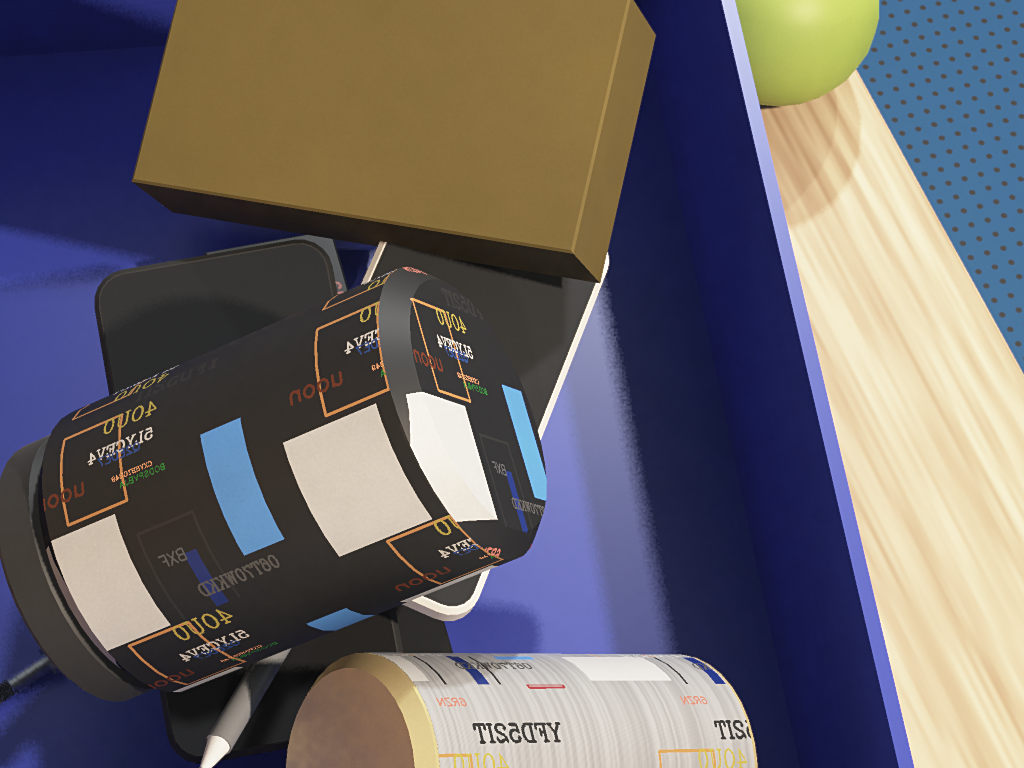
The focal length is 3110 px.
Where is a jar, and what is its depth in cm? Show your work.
Position in the image: (273, 490)
Edge pixels: (11, 592), (522, 387)
Size in the image = √((522 − 11)² + (592 − 387)²) = 551 px
True size ≈ 15.2 cm
Distance from the camera = focal length × true size / size in the image = 3110 × 15.2 / 551 = 85.8 cm
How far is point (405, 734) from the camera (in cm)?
80.7
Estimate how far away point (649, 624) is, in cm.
101.3
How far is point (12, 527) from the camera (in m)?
0.85
